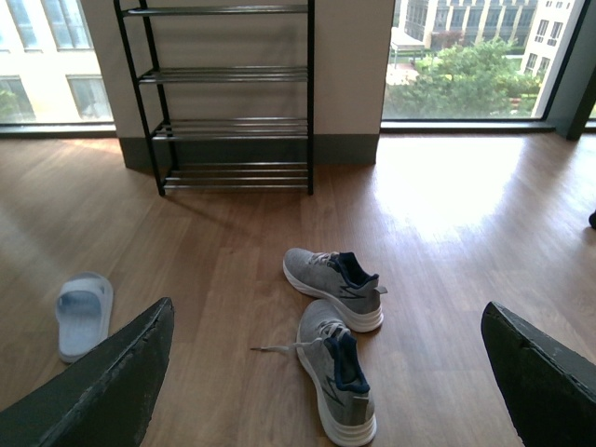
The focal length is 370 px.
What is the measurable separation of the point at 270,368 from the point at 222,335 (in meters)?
0.123

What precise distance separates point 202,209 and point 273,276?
1.288ft

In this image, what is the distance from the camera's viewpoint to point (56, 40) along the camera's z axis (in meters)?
1.530

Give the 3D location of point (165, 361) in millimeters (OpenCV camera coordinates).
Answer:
(-34, 34, 93)

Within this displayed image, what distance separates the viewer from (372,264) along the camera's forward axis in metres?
0.909

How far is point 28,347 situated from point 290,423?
20.65 inches

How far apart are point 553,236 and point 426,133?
2.858 ft

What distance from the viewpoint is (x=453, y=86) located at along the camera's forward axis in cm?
174.3

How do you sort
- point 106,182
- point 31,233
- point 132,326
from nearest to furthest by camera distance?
point 132,326 < point 31,233 < point 106,182

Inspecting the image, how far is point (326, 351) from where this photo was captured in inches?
23.16

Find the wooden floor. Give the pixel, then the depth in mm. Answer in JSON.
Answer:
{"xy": [447, 234], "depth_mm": 1024}

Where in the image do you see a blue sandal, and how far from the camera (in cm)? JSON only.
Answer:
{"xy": [82, 312], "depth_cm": 74.9}

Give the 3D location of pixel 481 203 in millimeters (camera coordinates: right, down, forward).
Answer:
(580, -77, 1167)

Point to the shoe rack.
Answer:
(219, 75)

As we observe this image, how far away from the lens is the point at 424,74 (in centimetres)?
171.3

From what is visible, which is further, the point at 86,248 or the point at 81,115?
the point at 81,115

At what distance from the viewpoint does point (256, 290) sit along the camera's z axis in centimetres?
83.7

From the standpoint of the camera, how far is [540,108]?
1722 mm

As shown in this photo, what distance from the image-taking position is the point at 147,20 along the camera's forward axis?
1126 millimetres

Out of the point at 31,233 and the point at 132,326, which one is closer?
the point at 132,326
